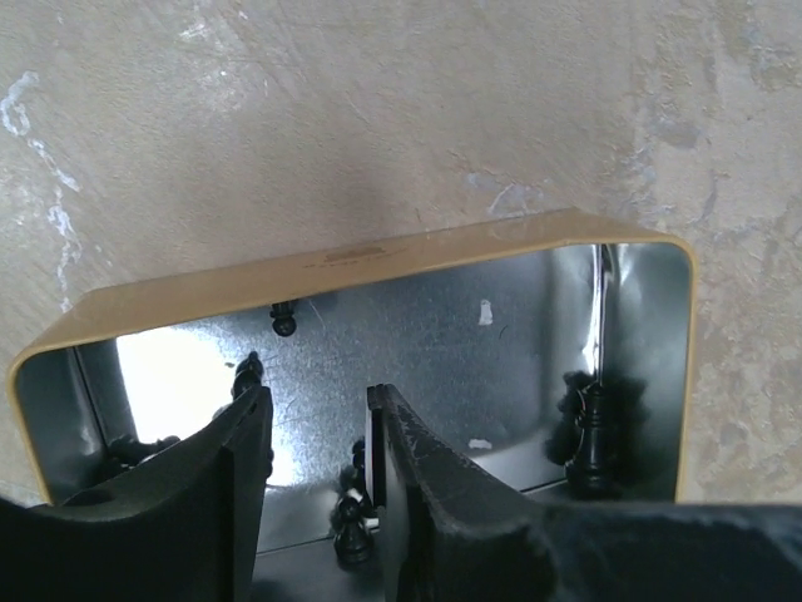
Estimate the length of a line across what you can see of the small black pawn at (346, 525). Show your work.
True size: about 2.3 cm
Edge pixels: (338, 503), (361, 562)
Size in the image = sqrt((361 - 338)^2 + (562 - 503)^2) = 63 px
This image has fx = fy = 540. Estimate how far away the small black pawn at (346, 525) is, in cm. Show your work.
Depth = focal length * true size / size in the image = 540 * 2.3 / 63 = 19.7 cm
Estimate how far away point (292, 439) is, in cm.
19.9
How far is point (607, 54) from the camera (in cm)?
18.2
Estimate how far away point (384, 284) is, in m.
0.188
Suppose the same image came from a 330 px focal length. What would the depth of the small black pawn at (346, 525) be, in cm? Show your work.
Depth = focal length * true size / size in the image = 330 * 2.3 / 63 = 12.0 cm
